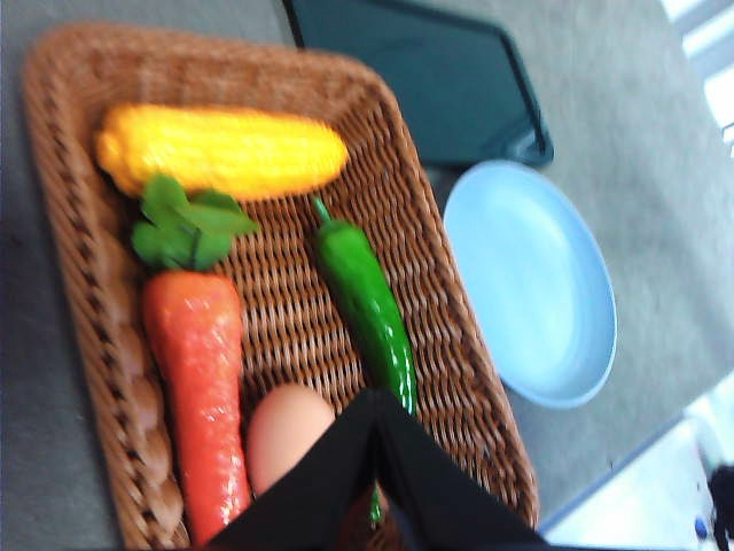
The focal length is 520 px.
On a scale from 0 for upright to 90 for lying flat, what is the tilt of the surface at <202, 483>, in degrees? 66
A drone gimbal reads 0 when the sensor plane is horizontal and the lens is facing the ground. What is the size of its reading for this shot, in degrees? 39
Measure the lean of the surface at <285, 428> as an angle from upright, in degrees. 60
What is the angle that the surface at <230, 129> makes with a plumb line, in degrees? 80
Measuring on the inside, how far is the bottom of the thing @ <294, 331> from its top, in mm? 53
